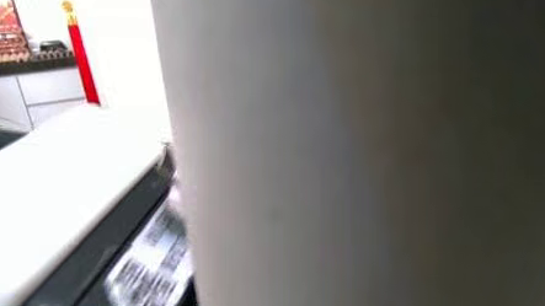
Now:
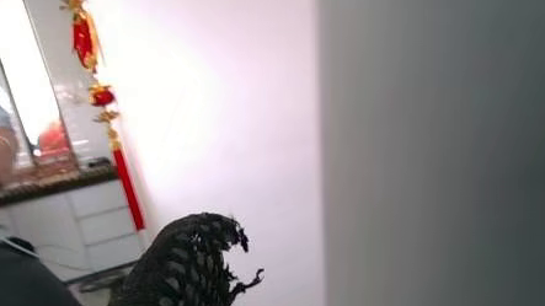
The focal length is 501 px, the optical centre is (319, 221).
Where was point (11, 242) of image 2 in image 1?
out of view
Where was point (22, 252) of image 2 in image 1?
out of view
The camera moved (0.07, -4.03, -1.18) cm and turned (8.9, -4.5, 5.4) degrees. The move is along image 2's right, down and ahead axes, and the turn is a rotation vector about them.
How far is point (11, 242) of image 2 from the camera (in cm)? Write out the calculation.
Same point in image 1: out of view, so can't triangulate
Depth by eye ≈ 88.6 cm
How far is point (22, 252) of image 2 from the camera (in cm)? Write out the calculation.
Same point in image 1: out of view, so can't triangulate
Depth by eye ≈ 88.3 cm
